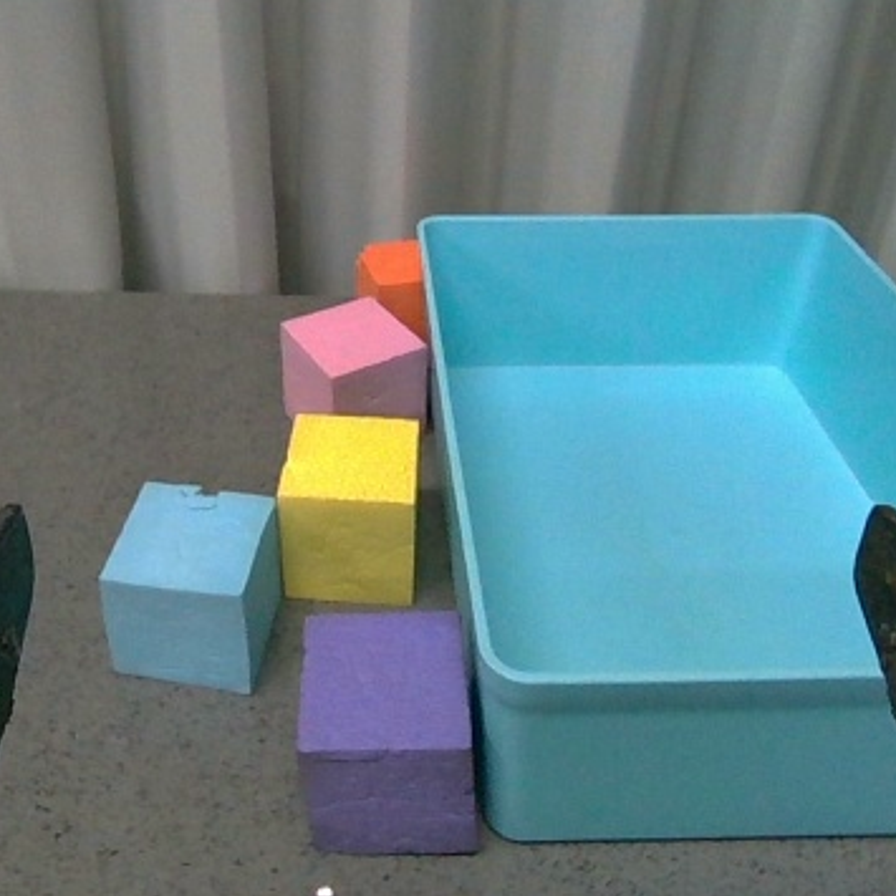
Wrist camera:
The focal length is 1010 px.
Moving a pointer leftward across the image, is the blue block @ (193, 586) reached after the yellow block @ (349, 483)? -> yes
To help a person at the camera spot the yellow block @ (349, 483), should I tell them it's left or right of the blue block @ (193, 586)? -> right
